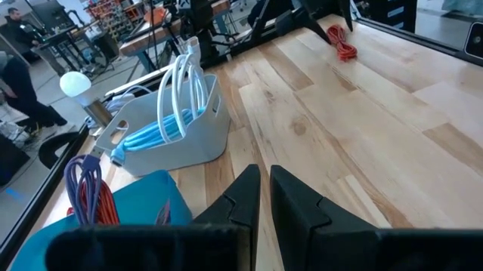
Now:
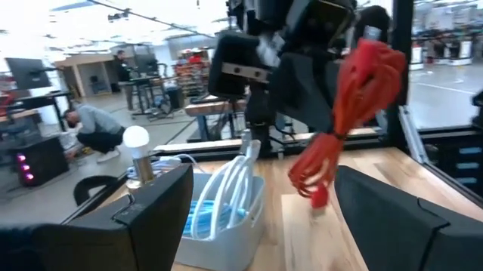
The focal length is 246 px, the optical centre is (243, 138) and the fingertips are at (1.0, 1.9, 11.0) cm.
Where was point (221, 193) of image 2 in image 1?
[175, 94]
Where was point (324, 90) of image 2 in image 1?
out of view
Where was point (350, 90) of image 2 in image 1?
out of view
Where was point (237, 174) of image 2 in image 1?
[185, 73]
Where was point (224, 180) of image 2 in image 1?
[174, 80]
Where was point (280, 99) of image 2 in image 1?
out of view
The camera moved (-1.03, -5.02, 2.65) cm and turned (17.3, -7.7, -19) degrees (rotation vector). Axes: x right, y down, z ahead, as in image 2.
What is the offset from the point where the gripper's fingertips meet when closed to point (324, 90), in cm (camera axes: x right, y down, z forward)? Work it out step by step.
Match in image 1: out of view, so can't triangulate
Depth by eye ≈ 22.1 cm
Right of the camera = (x − centre x) × depth ÷ focal length = (324 − 243) × 22.1 ÷ 246 = 7.3 cm
Down from the camera = (y − centre y) × depth ÷ focal length = (90 − 138) × 22.1 ÷ 246 = -4.3 cm
Offset = (right, down, depth) − fingertips = (7.3, -4.3, 22.1) − (1.0, 1.9, 11.0) = (6.3, -6.2, 11.1) cm
If I closed now, would that point be between the fingertips? no
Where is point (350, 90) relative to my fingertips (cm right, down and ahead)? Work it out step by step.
Match in image 1: out of view, so can't triangulate
Depth by eye ≈ 15.5 cm
Right of the camera = (x − centre x) × depth ÷ focal length = (350 − 243) × 15.5 ÷ 246 = 6.7 cm
Down from the camera = (y − centre y) × depth ÷ focal length = (90 − 138) × 15.5 ÷ 246 = -3.0 cm
Offset = (right, down, depth) − fingertips = (6.7, -3.0, 15.5) − (1.0, 1.9, 11.0) = (5.7, -4.9, 4.5) cm
If I closed now, would that point be between the fingertips? no
